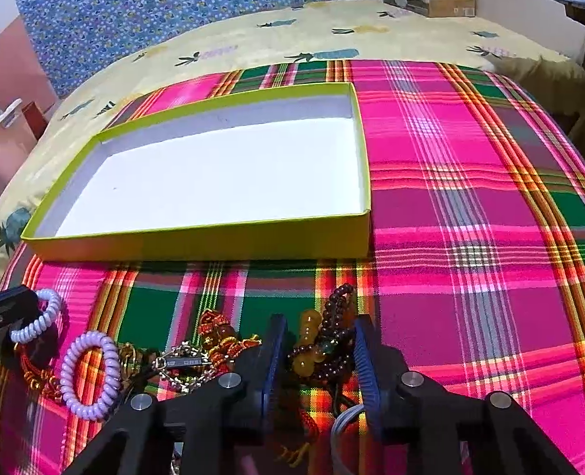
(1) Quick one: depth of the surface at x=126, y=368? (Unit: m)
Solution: The depth is 0.127 m.
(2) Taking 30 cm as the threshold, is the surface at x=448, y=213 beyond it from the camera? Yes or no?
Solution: no
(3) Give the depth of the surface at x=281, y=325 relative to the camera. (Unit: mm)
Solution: Close to 108 mm.
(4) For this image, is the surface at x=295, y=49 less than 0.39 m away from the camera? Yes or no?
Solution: no
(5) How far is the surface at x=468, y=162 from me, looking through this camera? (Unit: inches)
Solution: Roughly 7.2 in.
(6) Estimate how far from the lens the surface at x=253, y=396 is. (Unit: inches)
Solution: It's about 2.9 in away.
